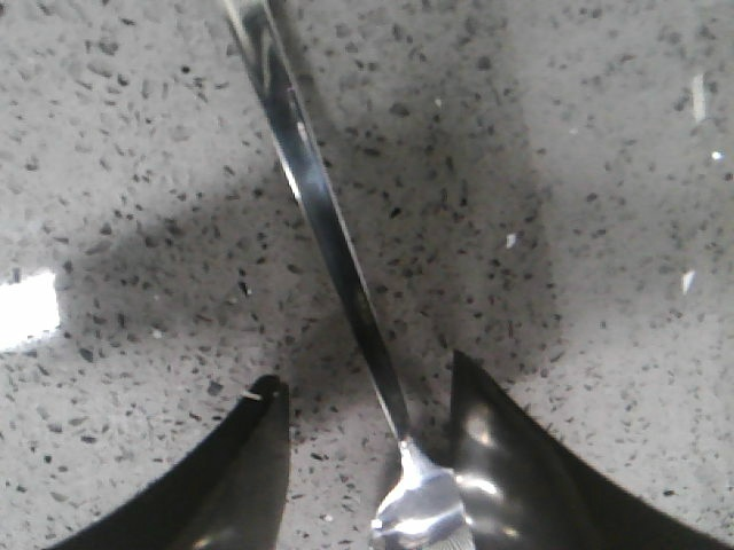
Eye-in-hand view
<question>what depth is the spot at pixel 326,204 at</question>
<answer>It's roughly 11.7 centimeters from the lens.</answer>
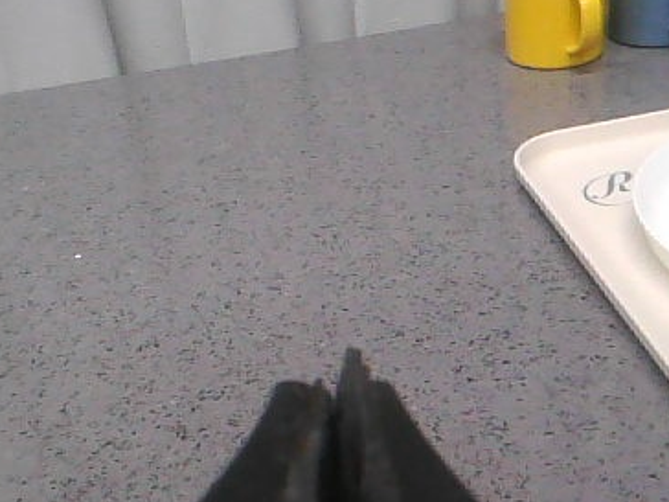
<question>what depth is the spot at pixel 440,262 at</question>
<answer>It's roughly 43.1 centimeters from the lens.</answer>
